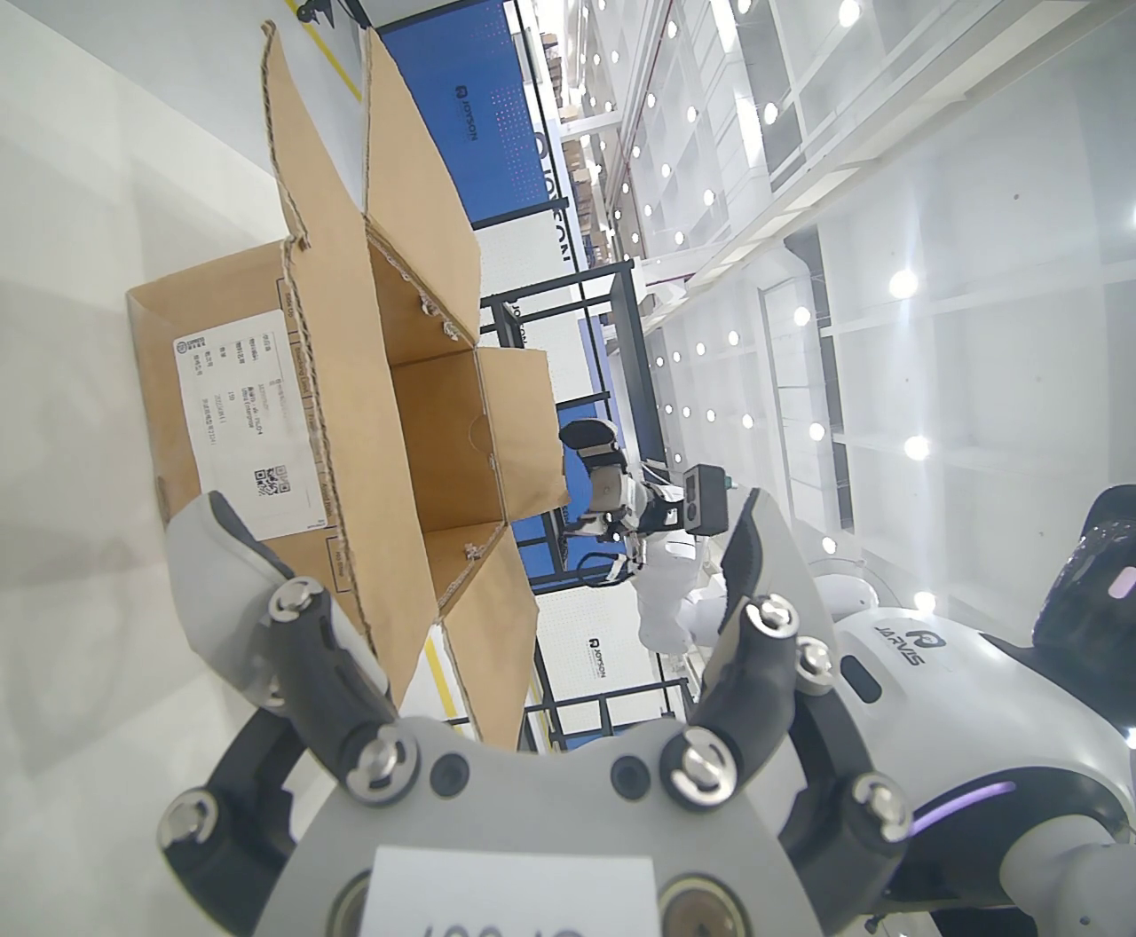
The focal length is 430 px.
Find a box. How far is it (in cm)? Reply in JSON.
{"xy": [365, 330], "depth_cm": 17.3}
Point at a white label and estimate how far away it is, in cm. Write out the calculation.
Location: (242, 401)
Edges: (225, 324), (271, 538)
Size in the image = sqrt((271 - 225)^2 + (538 - 324)^2) = 219 px
Actual size ≈ 12.8 cm
Distance from the camera = focal length * actual size / size in the image = 430 * 12.8 / 219 = 25.1 cm
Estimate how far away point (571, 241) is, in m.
3.071
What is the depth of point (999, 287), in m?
3.165
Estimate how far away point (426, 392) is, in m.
0.530
